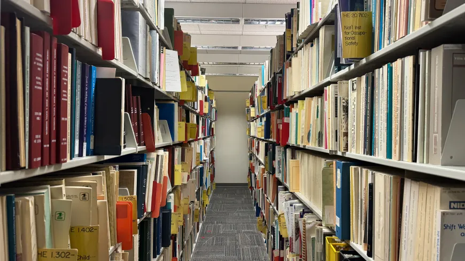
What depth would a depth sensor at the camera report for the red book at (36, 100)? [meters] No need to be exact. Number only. 1.1
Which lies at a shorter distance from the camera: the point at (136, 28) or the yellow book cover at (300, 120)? point at (136, 28)
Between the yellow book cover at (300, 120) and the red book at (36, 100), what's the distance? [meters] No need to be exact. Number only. 1.4
